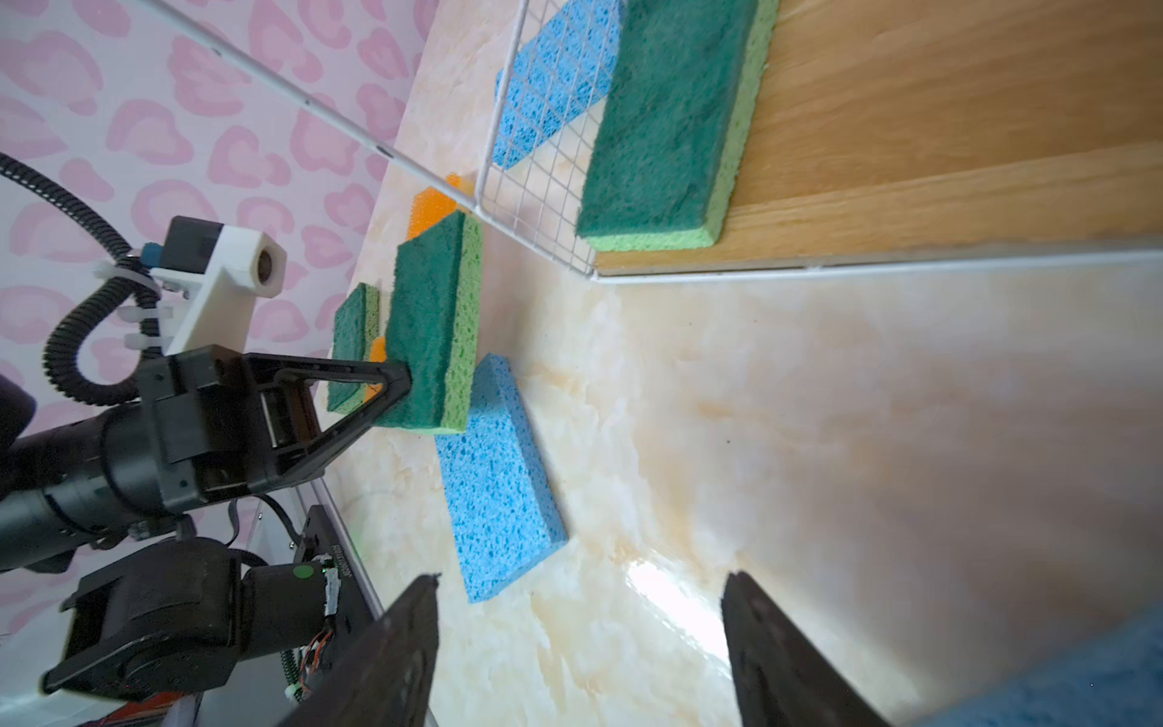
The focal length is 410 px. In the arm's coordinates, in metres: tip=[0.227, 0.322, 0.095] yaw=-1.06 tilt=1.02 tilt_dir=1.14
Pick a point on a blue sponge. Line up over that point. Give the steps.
Blue sponge: at (506, 521)
Going straight down, the gripper lands at: (731, 557)
Error right in the picture ≈ -0.116 m
Error up in the picture ≈ 0.009 m
Picture right, in the arm's axes = (cos(yaw), sin(yaw)) = (cos(-1.06), sin(-1.06)) = (0.489, -0.872)
Picture up, in the arm's axes = (-sin(yaw), cos(yaw)) = (0.872, 0.489)
Move = error right × picture right + error up × picture up = -0.116 × (0.489, -0.872) + 0.009 × (0.872, 0.489) = (-0.049, 0.106) m
Target = tip + move = (0.227, 0.322) + (-0.049, 0.106) = (0.178, 0.428) m
Length of the move = √((-0.049)² + 0.106²) = 0.117 m
Already lined up (within 0.02 m)? 0.117 ≥ 0.02, so no
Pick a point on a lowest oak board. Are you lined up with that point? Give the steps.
Lowest oak board: at (959, 129)
Going straight down, the gripper lands at: (731, 557)
Error right in the picture ≈ 0.090 m
Error up in the picture ≈ 0.119 m
Picture right, in the arm's axes = (cos(yaw), sin(yaw)) = (cos(-1.06), sin(-1.06)) = (0.489, -0.872)
Picture up, in the arm's axes = (-sin(yaw), cos(yaw)) = (0.872, 0.489)
Move = error right × picture right + error up × picture up = 0.090 × (0.489, -0.872) + 0.119 × (0.872, 0.489) = (0.148, -0.020) m
Target = tip + move = (0.227, 0.322) + (0.148, -0.020) = (0.375, 0.302) m
Length of the move = √(0.148² + (-0.020)²) = 0.149 m
Lined up (within 0.02 m)? 0.149 ≥ 0.02, so no
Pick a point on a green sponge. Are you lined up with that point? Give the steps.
Green sponge: at (692, 54)
Going straight down, the gripper lands at: (731, 557)
Error right in the picture ≈ 0.021 m, ignoring height (the point only appears left of the landing spot because of the viewpoint)
Error up in the picture ≈ 0.188 m
Picture right, in the arm's axes = (cos(yaw), sin(yaw)) = (cos(-1.06), sin(-1.06)) = (0.489, -0.872)
Picture up, in the arm's axes = (-sin(yaw), cos(yaw)) = (0.872, 0.489)
Move = error right × picture right + error up × picture up = 0.021 × (0.489, -0.872) + 0.188 × (0.872, 0.489) = (0.174, 0.074) m
Target = tip + move = (0.227, 0.322) + (0.174, 0.074) = (0.401, 0.396) m
Length of the move = √(0.174² + 0.074²) = 0.189 m
Lined up (within 0.02 m)? 0.189 ≥ 0.02, so no
